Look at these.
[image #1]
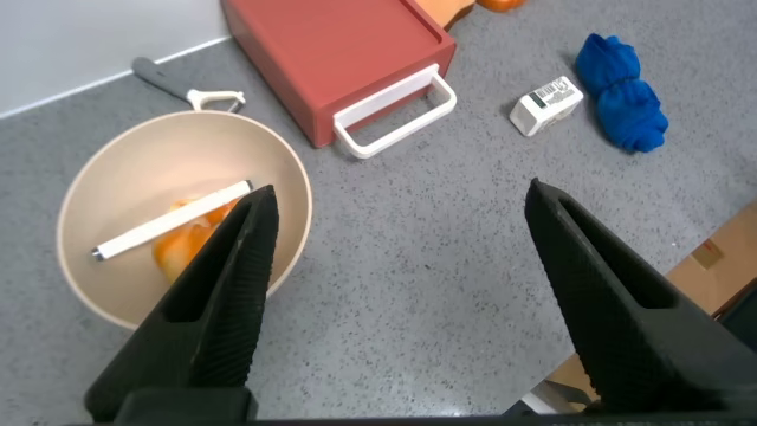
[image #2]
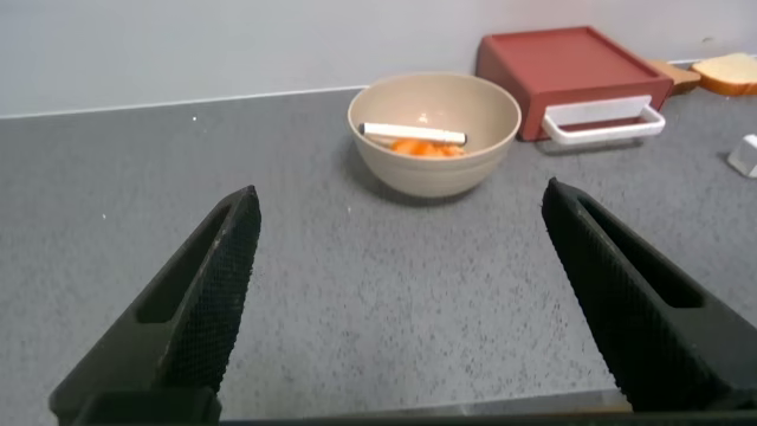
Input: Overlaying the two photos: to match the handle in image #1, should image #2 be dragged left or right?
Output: Left.
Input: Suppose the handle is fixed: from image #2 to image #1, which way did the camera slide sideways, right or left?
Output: Right.
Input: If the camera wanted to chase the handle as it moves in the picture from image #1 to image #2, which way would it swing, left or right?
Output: Right.
